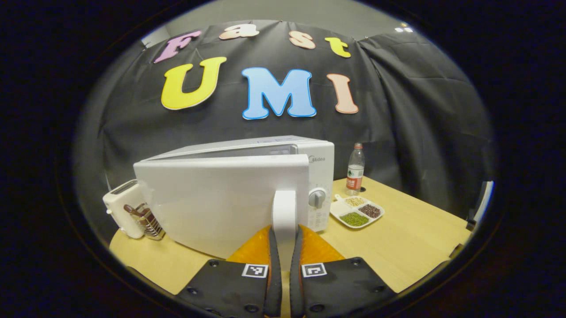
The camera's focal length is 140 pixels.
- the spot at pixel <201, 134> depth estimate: 545 mm
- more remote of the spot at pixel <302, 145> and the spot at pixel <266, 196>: the spot at pixel <302, 145>
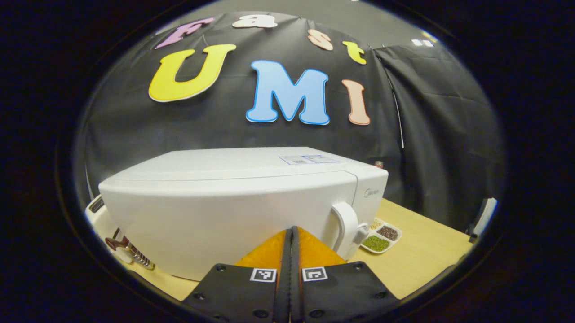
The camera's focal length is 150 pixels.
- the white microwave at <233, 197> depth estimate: 112 mm
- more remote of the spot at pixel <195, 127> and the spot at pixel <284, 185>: the spot at pixel <195, 127>
